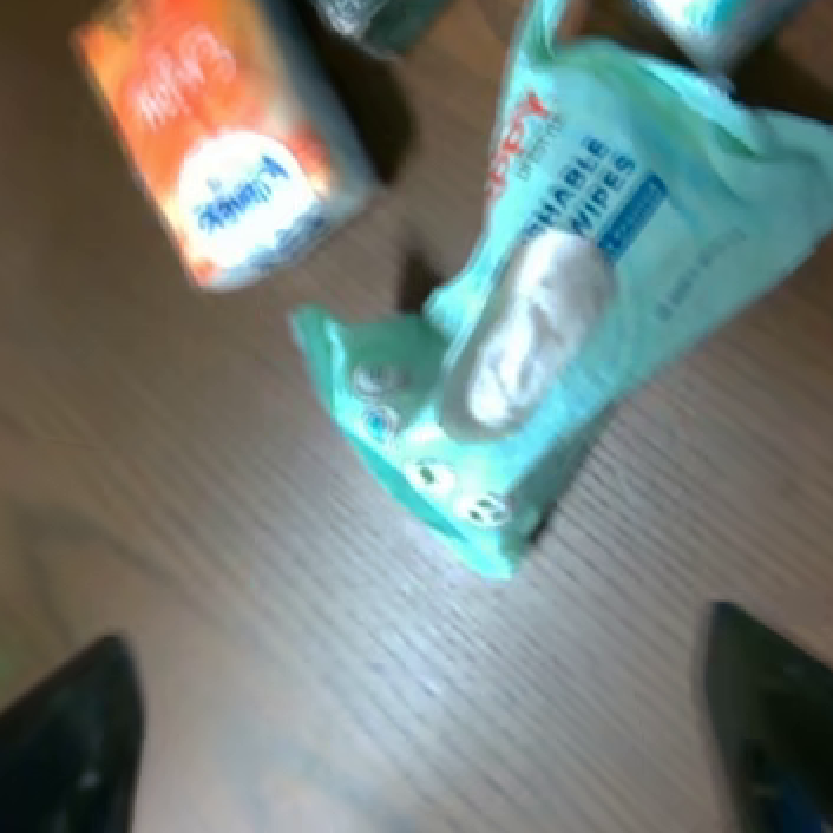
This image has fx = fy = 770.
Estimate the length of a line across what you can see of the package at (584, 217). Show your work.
True size ≈ 10.1 cm
Edges: (360, 449), (713, 85)
Size in the image = √((713 − 360)² + (449 − 85)²) = 507 px
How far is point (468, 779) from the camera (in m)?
0.22
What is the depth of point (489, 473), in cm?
16.0
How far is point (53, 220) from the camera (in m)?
0.25
